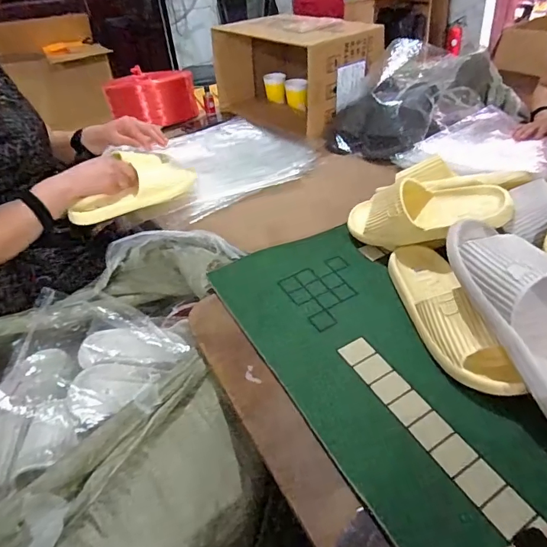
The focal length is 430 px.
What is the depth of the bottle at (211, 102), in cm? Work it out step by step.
Edge pixels: (208, 85), (211, 115)
Real size across the view ~ 9.2 cm
Size in pixels = sqrt((211 - 208)**2 + (115 - 85)**2) = 30 px
Depth = focal length * real size / size in pixels = 430 * 9.2 / 30 = 131.9 cm
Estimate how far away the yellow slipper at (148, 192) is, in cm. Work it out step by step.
Edge pixels: (66, 214), (194, 172)
Real size across the view ~ 26.6 cm
Size in pixels = sqrt((194 - 66)**2 + (214 - 172)**2) = 135 px
Depth = focal length * real size / size in pixels = 430 * 26.6 / 135 = 84.7 cm
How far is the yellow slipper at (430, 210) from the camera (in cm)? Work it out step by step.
Edge pixels: (347, 222), (510, 196)
Real size across the view ~ 25.6 cm
Size in pixels = sqrt((510 - 347)**2 + (222 - 196)**2) = 165 px
Depth = focal length * real size / size in pixels = 430 * 25.6 / 165 = 66.7 cm
